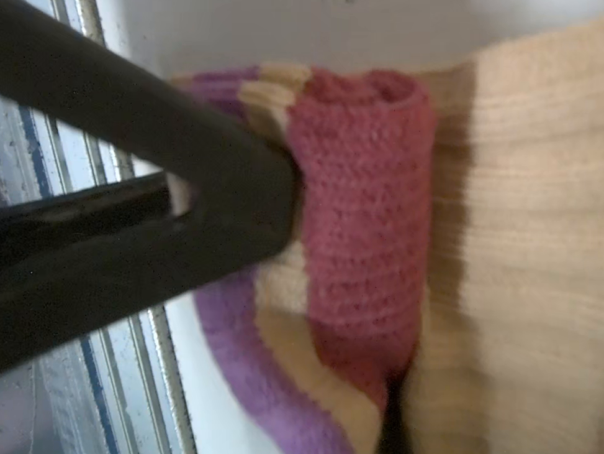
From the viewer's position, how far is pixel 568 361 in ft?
0.241

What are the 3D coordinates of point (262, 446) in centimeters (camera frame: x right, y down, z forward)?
(-1.2, 6.8, 15.1)

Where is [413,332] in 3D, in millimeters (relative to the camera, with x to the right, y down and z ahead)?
(22, 18, 80)

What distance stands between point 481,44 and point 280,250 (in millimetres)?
48

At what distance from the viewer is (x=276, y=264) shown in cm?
7.5

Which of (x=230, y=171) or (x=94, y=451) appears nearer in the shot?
(x=230, y=171)

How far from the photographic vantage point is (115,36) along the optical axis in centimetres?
14.1

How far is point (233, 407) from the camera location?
15.6 cm

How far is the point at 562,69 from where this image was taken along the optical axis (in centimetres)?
5.5

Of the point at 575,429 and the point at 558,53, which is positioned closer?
the point at 558,53

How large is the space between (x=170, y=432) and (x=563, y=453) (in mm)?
152

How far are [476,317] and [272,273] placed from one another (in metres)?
0.041

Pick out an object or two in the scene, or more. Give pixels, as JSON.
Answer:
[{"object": "maroon cuff", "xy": [362, 201]}]

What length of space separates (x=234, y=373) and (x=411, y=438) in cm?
4.0

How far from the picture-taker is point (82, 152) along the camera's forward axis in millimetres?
171

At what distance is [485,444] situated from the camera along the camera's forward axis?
0.088m

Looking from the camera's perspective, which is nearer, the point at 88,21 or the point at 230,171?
the point at 230,171

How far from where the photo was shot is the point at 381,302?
7.4cm
